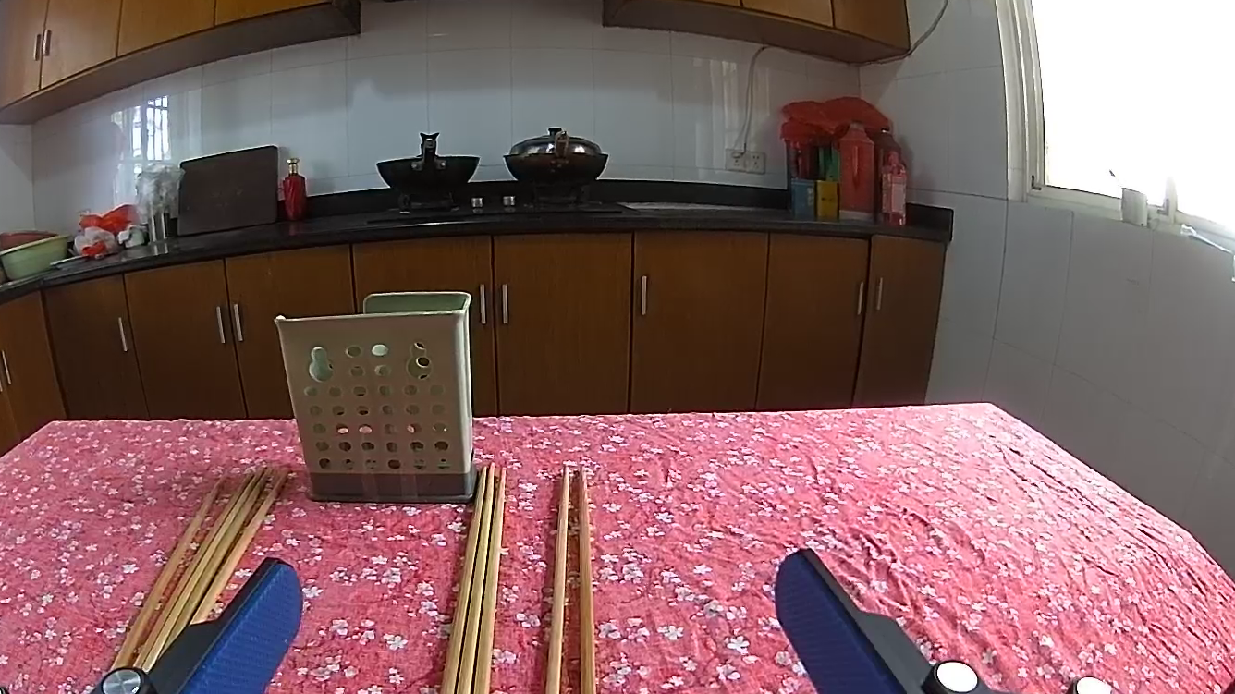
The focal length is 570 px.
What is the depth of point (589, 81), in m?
1.84
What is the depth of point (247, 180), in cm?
176.9
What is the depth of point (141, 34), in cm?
126.2
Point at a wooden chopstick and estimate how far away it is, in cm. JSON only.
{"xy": [558, 565], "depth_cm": 33.7}
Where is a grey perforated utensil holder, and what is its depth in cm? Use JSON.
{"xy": [379, 382], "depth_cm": 37.7}
